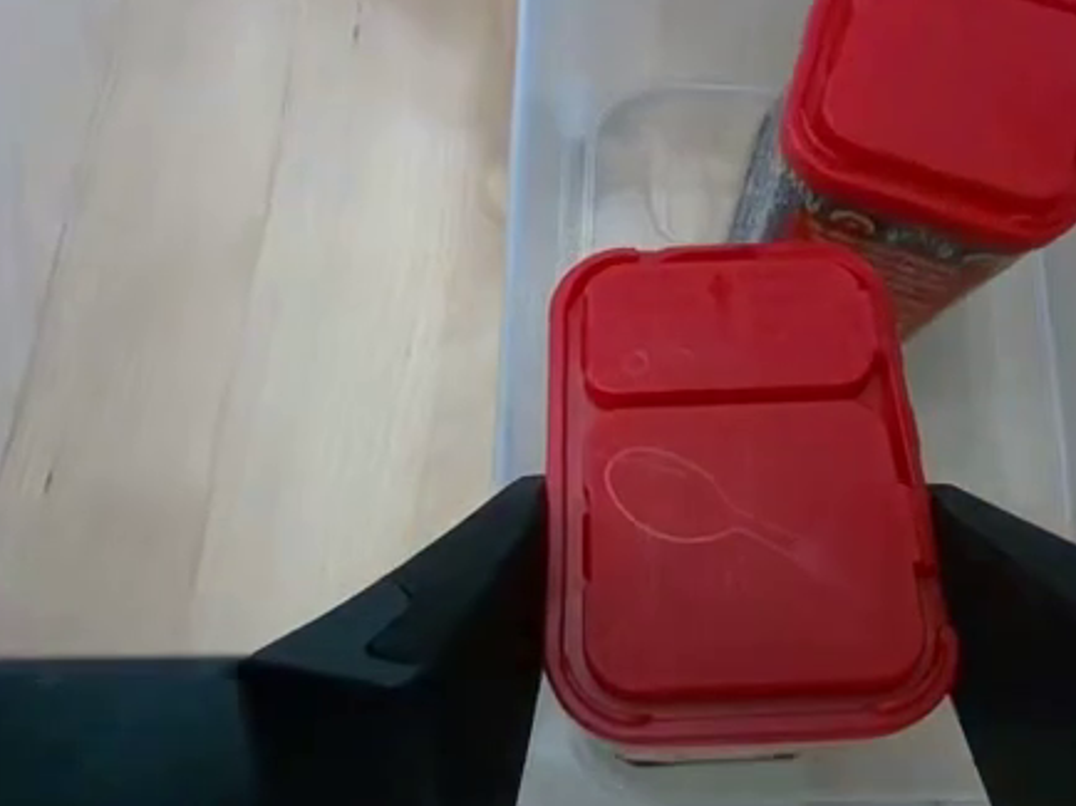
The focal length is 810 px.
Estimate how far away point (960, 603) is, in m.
0.09
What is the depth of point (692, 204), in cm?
20.8
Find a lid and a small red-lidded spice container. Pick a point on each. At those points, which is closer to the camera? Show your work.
Lid: at (958, 53), depth ≈ 12.1 cm
Small red-lidded spice container: at (752, 641), depth ≈ 8.7 cm
Compare the depths: 8.7 < 12.1
Answer: small red-lidded spice container
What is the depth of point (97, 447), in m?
0.18
